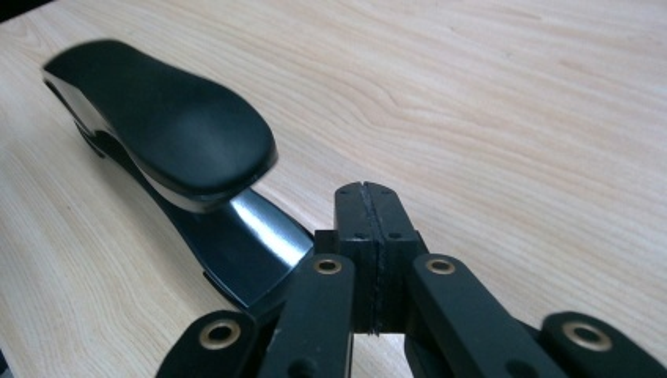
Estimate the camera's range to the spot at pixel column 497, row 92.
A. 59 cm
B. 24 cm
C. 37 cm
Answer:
B
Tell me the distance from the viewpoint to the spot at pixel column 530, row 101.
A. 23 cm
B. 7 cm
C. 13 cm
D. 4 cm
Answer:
A
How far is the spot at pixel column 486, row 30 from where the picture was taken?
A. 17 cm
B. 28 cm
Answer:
B
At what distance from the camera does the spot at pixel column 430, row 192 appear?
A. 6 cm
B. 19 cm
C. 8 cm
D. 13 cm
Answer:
B
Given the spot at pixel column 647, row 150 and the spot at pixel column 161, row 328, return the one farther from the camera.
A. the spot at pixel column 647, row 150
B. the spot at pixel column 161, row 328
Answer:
A
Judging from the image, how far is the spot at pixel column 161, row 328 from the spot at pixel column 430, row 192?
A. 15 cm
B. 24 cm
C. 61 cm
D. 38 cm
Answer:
A
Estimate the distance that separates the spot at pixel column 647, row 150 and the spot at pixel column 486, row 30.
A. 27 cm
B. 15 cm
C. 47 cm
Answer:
B
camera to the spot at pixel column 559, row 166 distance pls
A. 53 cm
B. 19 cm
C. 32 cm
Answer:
B
